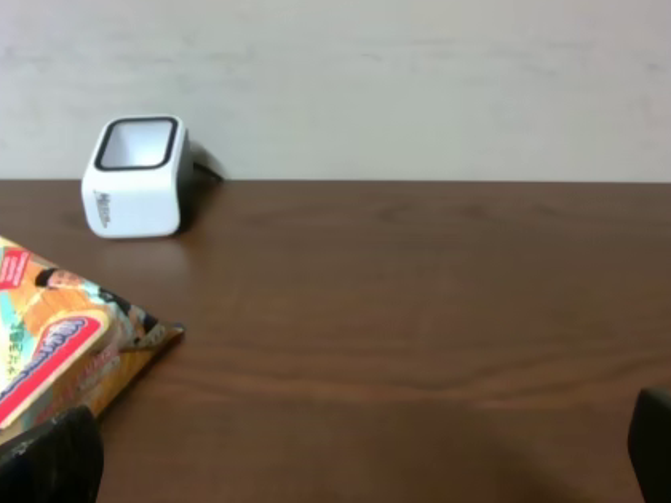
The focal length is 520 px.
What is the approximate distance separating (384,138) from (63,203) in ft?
1.202

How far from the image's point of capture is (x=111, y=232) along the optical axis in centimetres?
50.2

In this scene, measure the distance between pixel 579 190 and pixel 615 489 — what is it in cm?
39.3

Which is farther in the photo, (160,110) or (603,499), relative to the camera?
(160,110)

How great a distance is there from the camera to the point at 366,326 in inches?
15.08

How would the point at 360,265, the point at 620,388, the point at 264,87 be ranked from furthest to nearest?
the point at 264,87, the point at 360,265, the point at 620,388

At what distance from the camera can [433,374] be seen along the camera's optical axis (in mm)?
337

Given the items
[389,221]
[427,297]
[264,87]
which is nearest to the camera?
[427,297]

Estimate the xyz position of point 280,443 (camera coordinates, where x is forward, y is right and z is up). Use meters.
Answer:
(0.296, -0.031, -0.110)

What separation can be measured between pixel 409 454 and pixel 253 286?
202 mm

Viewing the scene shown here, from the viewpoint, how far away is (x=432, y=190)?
1.931 feet

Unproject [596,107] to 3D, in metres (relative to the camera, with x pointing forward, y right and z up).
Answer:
(0.551, 0.284, 0.156)

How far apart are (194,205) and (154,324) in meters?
0.244

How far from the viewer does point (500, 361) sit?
0.345m

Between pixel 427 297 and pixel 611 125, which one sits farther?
pixel 611 125

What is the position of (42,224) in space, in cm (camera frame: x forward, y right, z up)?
(54.6, -30.3, 2.8)

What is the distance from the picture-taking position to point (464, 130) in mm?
574

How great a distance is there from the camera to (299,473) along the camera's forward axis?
0.277 m

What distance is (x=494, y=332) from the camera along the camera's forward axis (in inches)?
14.58

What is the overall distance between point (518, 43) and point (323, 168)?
0.811 ft

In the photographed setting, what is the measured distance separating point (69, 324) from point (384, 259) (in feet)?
0.844

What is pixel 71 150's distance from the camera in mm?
624

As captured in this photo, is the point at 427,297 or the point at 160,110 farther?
the point at 160,110
